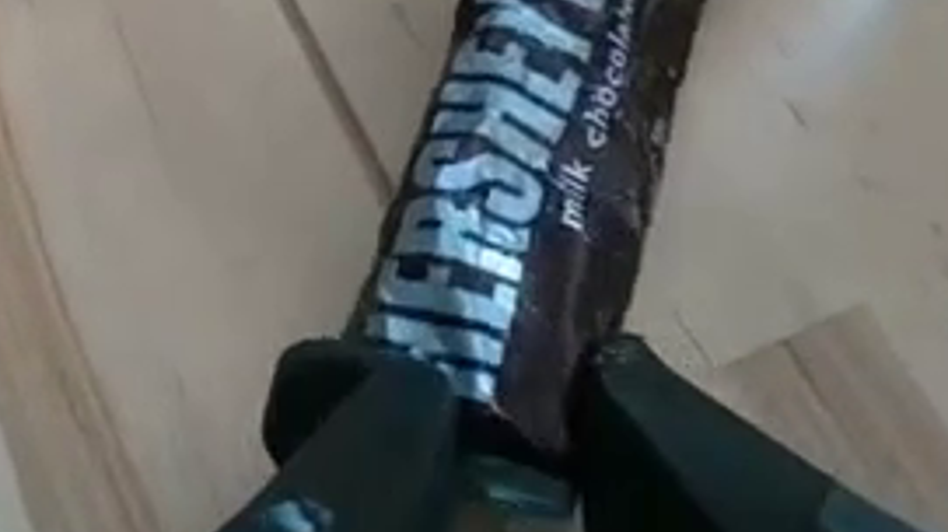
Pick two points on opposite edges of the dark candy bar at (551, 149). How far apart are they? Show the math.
Real size ≈ 2.4 cm
Edges: (429, 113), (657, 181)
Apparent size = √((657 - 429)² + (181 - 113)²) = 238 px
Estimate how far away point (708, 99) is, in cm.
13.6
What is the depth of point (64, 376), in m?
0.111
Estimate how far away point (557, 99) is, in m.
0.114
